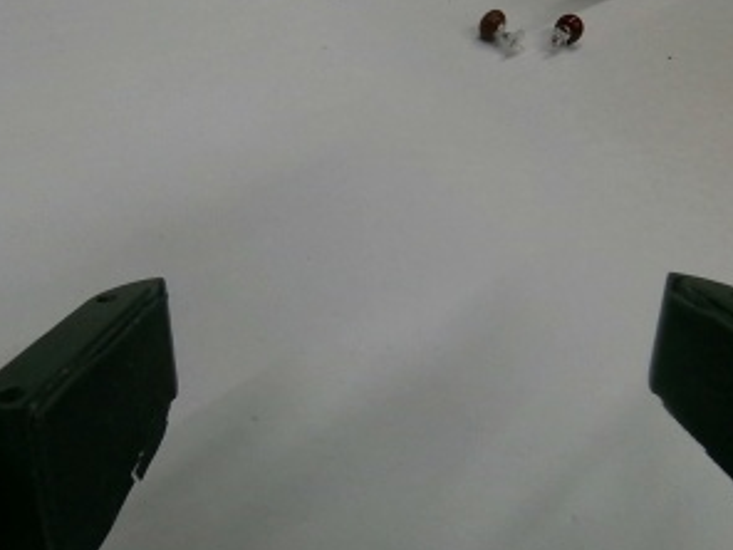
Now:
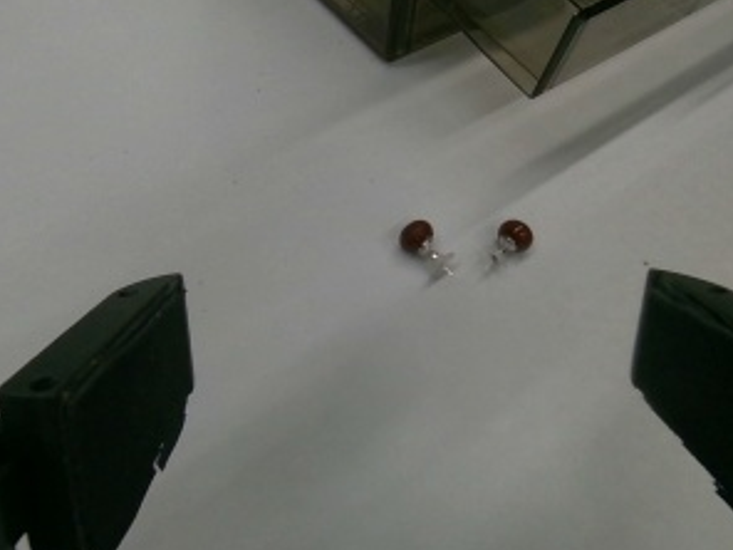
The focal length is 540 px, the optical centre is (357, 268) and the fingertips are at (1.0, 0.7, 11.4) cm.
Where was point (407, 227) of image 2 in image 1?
[484, 16]
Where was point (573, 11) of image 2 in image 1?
out of view
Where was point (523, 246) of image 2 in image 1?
[576, 35]
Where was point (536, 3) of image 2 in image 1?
out of view
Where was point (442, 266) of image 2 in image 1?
[513, 44]
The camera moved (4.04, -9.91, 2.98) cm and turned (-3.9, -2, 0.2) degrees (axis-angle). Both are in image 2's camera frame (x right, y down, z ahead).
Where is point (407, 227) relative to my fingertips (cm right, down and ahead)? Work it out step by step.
Match in image 1: (484, 16)
Lens distortion: small
Corrected for the turn = (484, 16) rotated by (3.9, 2, -0.2) degrees = (508, -33)
Disparity in y = -33 - 227 = -260 px
Pixels from centre = -33 - 268 = -301 px
Depth = (focal length * move down - pixels from centre * move ahead) / disparity = (540 * (-9.91) - (-301) * 2.98) / (-260) = (-5351.4 - (-896.98)) / (-260) = -4454.42 / (-260) = 17.1 cm
Right of the camera = (x - centre x) * depth / focal length = (407 - 357) * 17.1 / 540 = 1.6 cm
Down from the camera = (y - centre y) * depth / focal length = (227 - 268) * 17.1 / 540 = -1.3 cm
From the fingertips = (right, down, depth) - fingertips = (1.6, -1.3, 17.1) - (1.0, 0.7, 11.4) = (0.6, -2.0, 5.7) cm
Would the fingertips close on that exact spot? no
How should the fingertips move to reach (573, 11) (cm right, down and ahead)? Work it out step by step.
Match in image 1: out of view, so can't triangulate
Estimated depth ~ 14.2 cm
Right of the camera = (x - centre x) * depth / focal length = (573 - 357) * 14.2 / 540 = 5.7 cm
Down from the camera = (y - centre y) * depth / focal length = (11 - 268) * 14.2 / 540 = -6.8 cm
From the fingertips = (right, down, depth) - fingertips = (5.7, -6.8, 14.2) - (1.0, 0.7, 11.4) = (4.7, -7.5, 2.8) cm
Would the fingertips close on that exact spot? no
